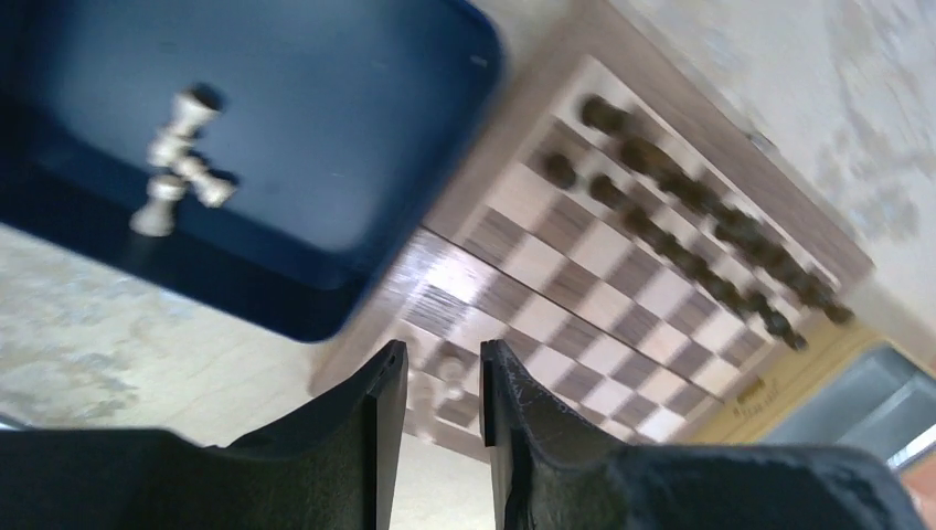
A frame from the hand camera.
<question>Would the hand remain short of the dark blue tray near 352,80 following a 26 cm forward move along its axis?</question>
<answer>No</answer>
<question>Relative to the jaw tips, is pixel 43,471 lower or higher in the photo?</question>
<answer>Lower</answer>
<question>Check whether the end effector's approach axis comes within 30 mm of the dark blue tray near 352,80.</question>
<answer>No</answer>
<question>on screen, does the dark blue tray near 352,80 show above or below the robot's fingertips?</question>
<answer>Above</answer>
